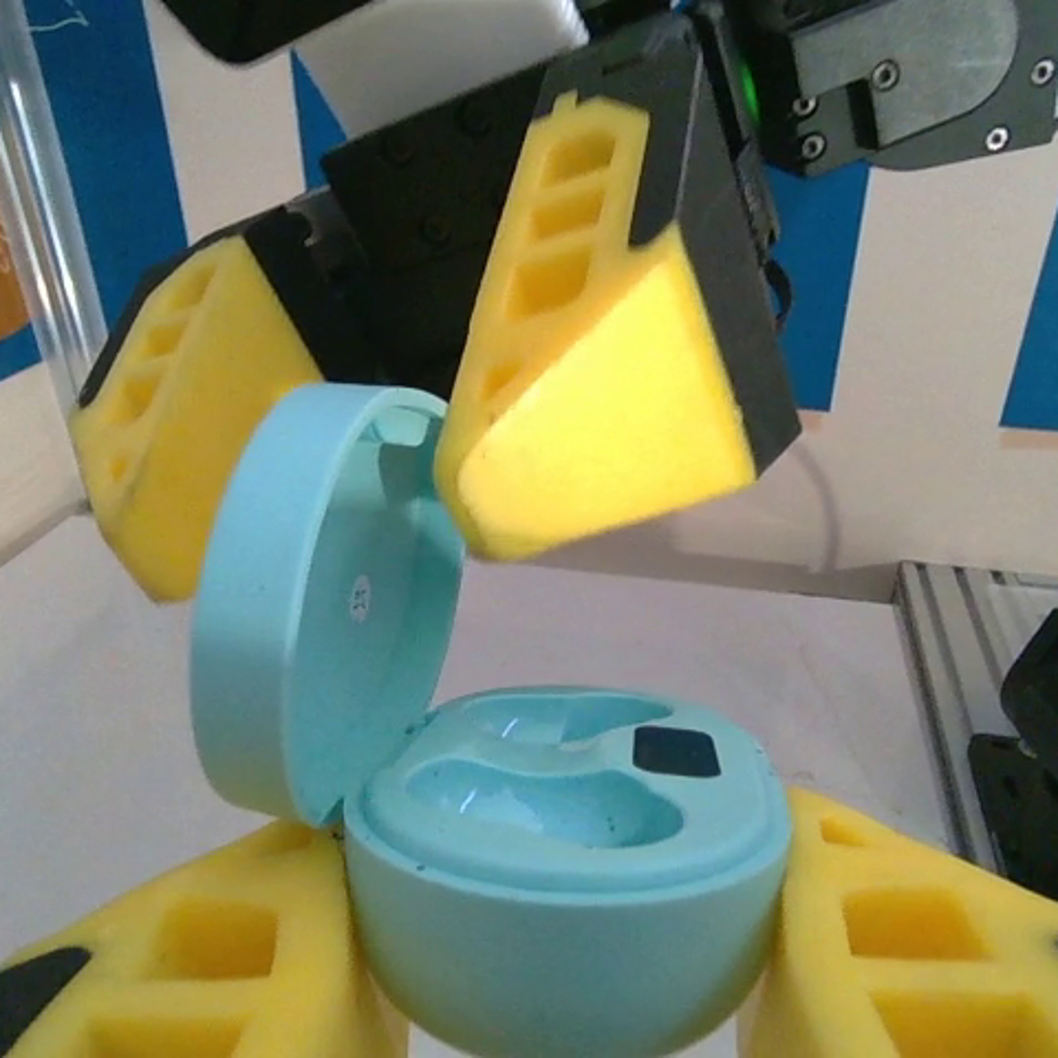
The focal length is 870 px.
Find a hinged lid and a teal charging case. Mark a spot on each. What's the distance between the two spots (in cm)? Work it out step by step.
Hinged lid: pixel (320, 596), depth ≈ 6.8 cm
Teal charging case: pixel (558, 882), depth ≈ 5.9 cm
Gap across the image ≈ 2.7 cm
Depth gap = 6.8 - 5.9 = 0.9 cm
Distance = √(gap across the image² + depth gap²) = √(2.7² + 0.9²) = 2.8 cm
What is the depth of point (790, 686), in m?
0.577
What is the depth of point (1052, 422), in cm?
64.0
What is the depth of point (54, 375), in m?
0.763
